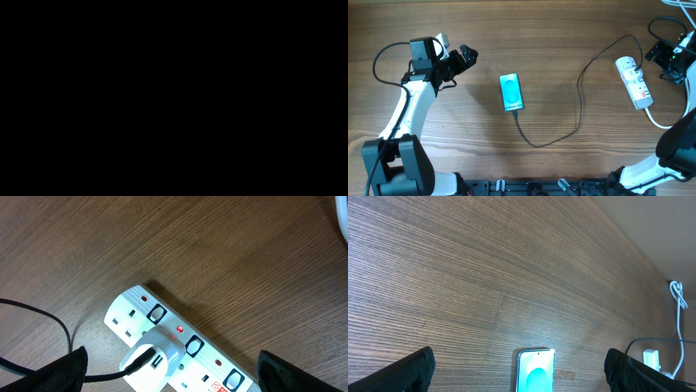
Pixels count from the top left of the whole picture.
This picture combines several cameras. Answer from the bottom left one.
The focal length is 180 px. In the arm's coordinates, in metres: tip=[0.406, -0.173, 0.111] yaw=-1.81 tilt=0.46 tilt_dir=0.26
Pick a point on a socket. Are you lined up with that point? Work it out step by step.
Socket: at (179, 329)
Where the gripper would land: (195, 319)
Offset right in the image ~ -0.016 m
Offset up in the image ~ -0.008 m
Image right, in the arm's axes = (cos(yaw), sin(yaw)) = (cos(-1.81), sin(-1.81)) = (-0.237, -0.972)
Image up, in the arm's axes = (-sin(yaw), cos(yaw)) = (0.972, -0.237)
Move = offset right * image right + offset up * image up = -0.016 * (-0.237, -0.972) + (-0.008) * (0.972, -0.237) = (-0.004, 0.017) m
New position = tip + move = (0.406, -0.173) + (-0.004, 0.017) = (0.402, -0.156) m
Distance to move = sqrt((-0.004)**2 + 0.017**2) = 0.017 m
Lined up (within 0.02 m)? 0.017 < 0.02, so yes
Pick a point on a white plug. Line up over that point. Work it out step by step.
White plug: at (155, 357)
Where the gripper would land: (195, 319)
Offset right in the image ~ -0.030 m
Offset up in the image ~ -0.027 m
Image right, in the arm's axes = (cos(yaw), sin(yaw)) = (cos(-1.81), sin(-1.81)) = (-0.237, -0.972)
Image up, in the arm's axes = (-sin(yaw), cos(yaw)) = (0.972, -0.237)
Move = offset right * image right + offset up * image up = -0.030 * (-0.237, -0.972) + (-0.027) * (0.972, -0.237) = (-0.019, 0.036) m
New position = tip + move = (0.406, -0.173) + (-0.019, 0.036) = (0.387, -0.137) m
Distance to move = sqrt((-0.019)**2 + 0.036**2) = 0.041 m
Lined up before the move (within 0.02 m)? 0.041 >= 0.02, so no
